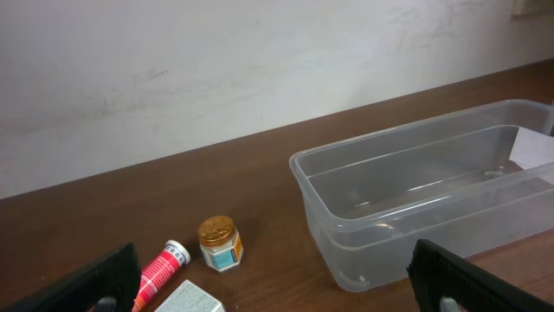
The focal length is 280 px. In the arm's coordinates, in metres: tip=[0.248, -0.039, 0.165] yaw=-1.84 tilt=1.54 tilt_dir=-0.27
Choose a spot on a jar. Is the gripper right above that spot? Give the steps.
Jar: at (218, 243)
Going straight down, the gripper lands: below the image
Offset right in the image ≈ -0.080 m
Offset up in the image ≈ 0.148 m
Image right, in the arm's axes = (cos(yaw), sin(yaw)) = (cos(-1.84), sin(-1.84)) = (-0.266, -0.964)
Image up, in the arm's axes = (-sin(yaw), cos(yaw)) = (0.964, -0.266)
Move = offset right · image right + offset up · image up = -0.080 · (-0.266, -0.964) + 0.148 · (0.964, -0.266) = (0.164, 0.038) m
Goal = tip + move = (0.248, -0.039) + (0.164, 0.038) = (0.412, -0.001) m
Length of the move = √(0.164² + 0.038²) = 0.168 m
Lined up (within 0.02 m)? 0.168 ≥ 0.02, so no
